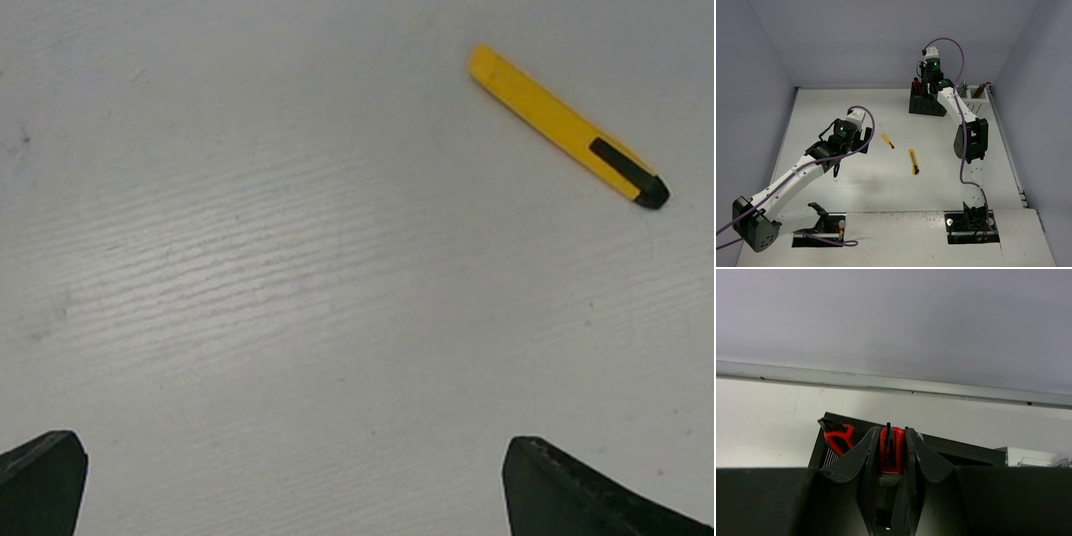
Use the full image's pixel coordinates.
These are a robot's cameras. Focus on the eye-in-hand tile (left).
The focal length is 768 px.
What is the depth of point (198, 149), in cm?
33.8
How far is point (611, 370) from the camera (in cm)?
31.5
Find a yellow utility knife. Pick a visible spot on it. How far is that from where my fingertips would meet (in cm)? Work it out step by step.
Where the fingertips would meet: pixel (290, 451), depth: about 14.9 cm
Yellow utility knife: pixel (568, 128), depth: about 31.7 cm
Forward = object depth - fingertip depth = 31.7 - 14.9 = 16.8 cm
Right of the fingertips: about 10.9 cm
Down from the fingertips: about -11.5 cm
Total distance = sqrt(forward^2 + right^2 + down^2) = sqrt(16.8^2 + 10.9^2 + (-11.5)^2) = 23.1 cm
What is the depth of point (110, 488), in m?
0.332
